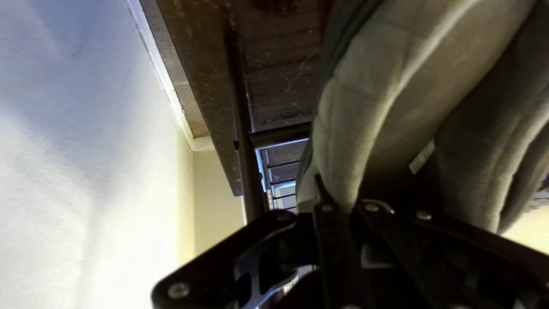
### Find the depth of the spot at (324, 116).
122 mm.

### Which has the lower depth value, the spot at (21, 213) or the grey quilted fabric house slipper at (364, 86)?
The grey quilted fabric house slipper at (364, 86).

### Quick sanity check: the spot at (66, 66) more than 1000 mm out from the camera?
No.

